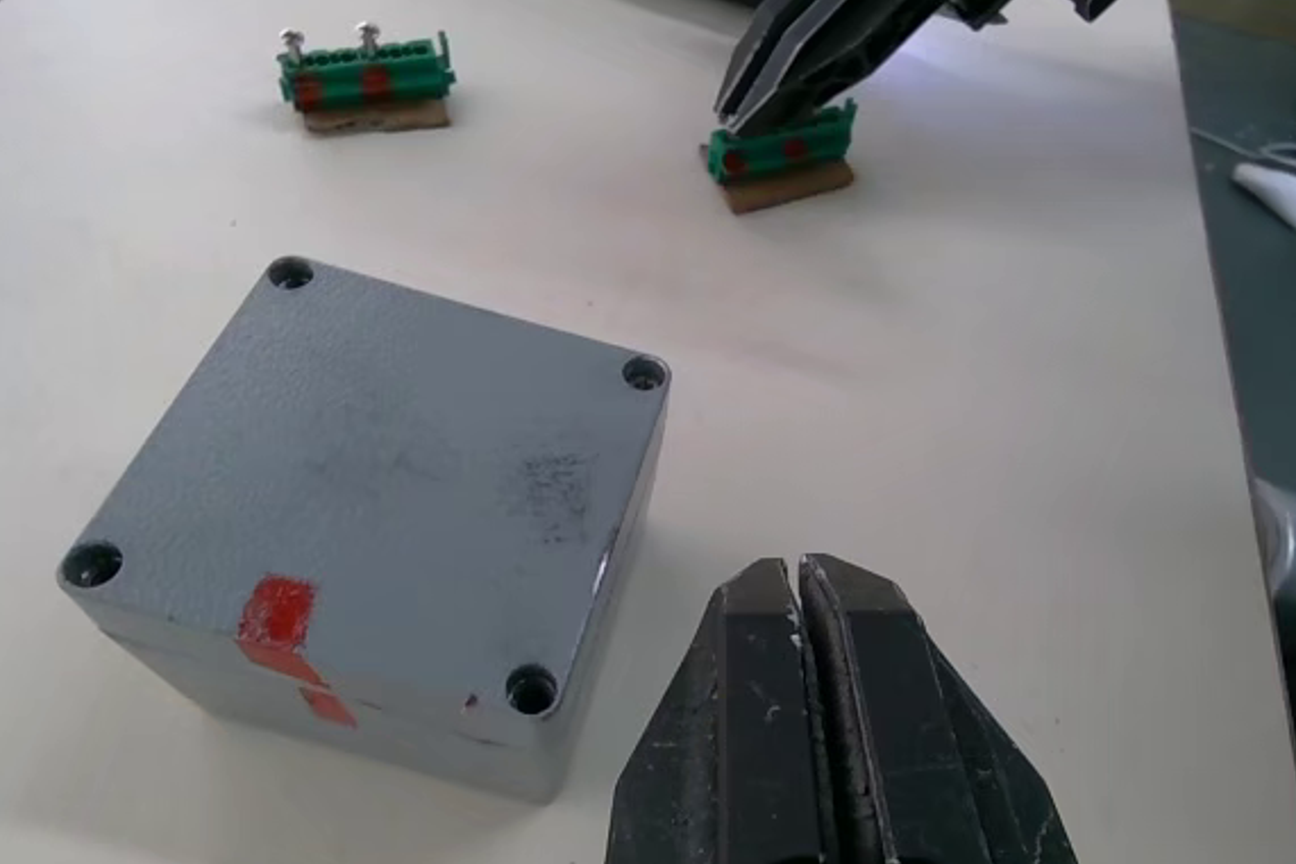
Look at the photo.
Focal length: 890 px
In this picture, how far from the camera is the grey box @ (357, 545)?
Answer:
It's 13.6 centimeters away.
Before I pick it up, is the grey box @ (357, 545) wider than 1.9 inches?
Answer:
Yes.
